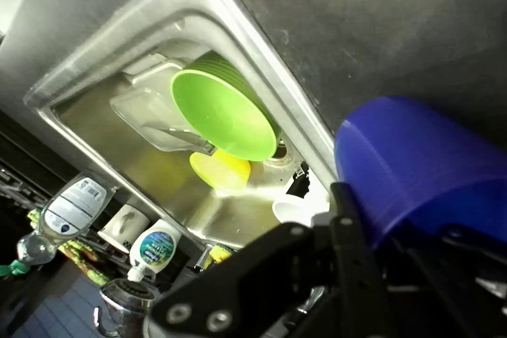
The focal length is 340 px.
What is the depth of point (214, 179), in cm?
67.3
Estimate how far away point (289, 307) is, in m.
0.116
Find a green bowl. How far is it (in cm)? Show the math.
Position in the image: (220, 104)
Edge pixels: (189, 65), (261, 160)
Apparent size = sqrt((261 - 189)^2 + (160 - 65)^2) = 119 px
True size: about 14.0 cm
Depth = focal length * true size / apparent size = 340 * 14.0 / 119 = 40.0 cm
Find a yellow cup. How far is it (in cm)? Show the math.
Position in the image: (224, 170)
Edge pixels: (189, 157), (247, 181)
Apparent size = sqrt((247 - 189)^2 + (181 - 157)^2) = 63 px
True size: about 11.6 cm
Depth = focal length * true size / apparent size = 340 * 11.6 / 63 = 62.6 cm
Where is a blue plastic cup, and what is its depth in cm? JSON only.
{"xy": [428, 175], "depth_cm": 12.2}
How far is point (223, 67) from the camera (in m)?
0.355
